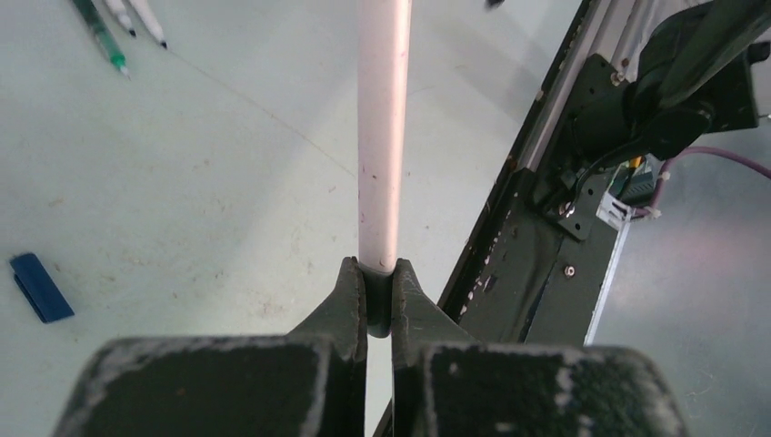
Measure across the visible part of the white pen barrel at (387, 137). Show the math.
Actual size ≈ 1.2 cm
Opposite edges: (358, 137), (403, 137)
Size in the image = 403 − 358 = 45 px
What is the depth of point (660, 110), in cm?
27.5
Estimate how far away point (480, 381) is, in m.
0.032
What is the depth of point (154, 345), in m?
0.035
